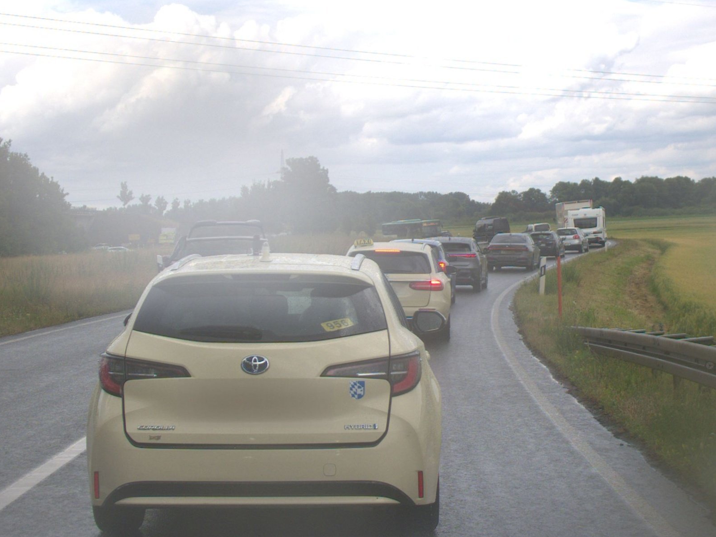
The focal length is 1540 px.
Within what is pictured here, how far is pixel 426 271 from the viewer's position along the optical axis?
22.0 m

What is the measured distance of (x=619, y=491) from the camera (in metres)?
9.39

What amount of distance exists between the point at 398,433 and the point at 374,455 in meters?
0.15

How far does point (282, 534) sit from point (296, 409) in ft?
3.74

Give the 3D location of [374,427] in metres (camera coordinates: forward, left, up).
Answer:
(6.85, -0.07, -0.70)

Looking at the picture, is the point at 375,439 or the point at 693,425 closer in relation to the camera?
the point at 375,439

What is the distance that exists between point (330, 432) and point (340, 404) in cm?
13

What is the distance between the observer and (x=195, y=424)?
6.84 m

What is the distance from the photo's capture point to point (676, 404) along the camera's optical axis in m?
13.1

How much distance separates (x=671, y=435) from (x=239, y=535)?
182 inches

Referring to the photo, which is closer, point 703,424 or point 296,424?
point 296,424

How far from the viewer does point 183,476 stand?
22.3ft

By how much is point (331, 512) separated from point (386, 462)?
330mm

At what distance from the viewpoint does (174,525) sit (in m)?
7.02

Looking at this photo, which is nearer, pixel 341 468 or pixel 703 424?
pixel 341 468

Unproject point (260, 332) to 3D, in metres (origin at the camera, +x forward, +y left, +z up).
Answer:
(7.39, 0.47, -0.31)

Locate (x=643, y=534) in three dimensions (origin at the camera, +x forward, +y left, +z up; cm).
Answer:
(799, -148, -137)

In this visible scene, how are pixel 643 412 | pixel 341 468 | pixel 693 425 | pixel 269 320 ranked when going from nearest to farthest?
pixel 341 468, pixel 269 320, pixel 693 425, pixel 643 412

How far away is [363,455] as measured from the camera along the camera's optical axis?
6.81 m

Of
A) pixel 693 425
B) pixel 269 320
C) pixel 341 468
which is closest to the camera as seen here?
pixel 341 468

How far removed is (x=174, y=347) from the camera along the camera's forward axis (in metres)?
6.98

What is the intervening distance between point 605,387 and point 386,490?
856 centimetres

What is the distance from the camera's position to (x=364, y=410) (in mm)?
6869
